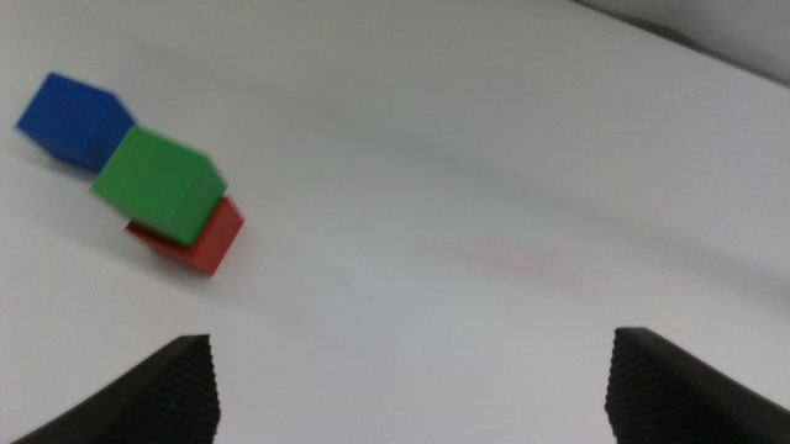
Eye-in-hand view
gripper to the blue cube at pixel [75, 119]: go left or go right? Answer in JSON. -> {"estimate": "left"}
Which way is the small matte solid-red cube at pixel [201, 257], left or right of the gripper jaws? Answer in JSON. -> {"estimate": "left"}
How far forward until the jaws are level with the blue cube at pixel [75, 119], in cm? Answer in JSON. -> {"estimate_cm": 29.6}
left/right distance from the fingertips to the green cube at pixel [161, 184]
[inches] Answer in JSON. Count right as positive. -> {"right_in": -5.8}
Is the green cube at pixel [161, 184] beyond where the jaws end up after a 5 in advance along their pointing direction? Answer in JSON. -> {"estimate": true}
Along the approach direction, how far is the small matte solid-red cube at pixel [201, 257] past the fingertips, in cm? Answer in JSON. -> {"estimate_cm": 25.4}
